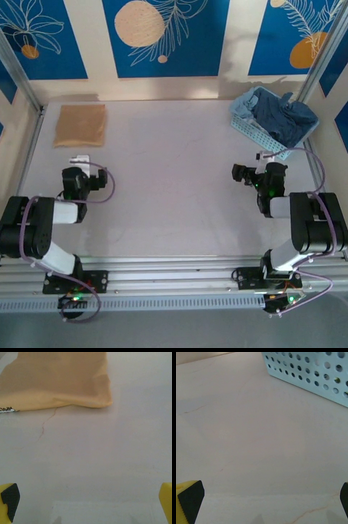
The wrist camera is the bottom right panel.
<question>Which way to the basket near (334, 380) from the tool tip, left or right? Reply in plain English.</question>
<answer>From what I can see, right.</answer>
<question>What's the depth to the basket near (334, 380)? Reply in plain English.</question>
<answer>I'd estimate 0.177 m.</answer>
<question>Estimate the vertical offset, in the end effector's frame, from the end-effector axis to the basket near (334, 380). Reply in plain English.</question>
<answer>0.057 m up in the tool frame.</answer>
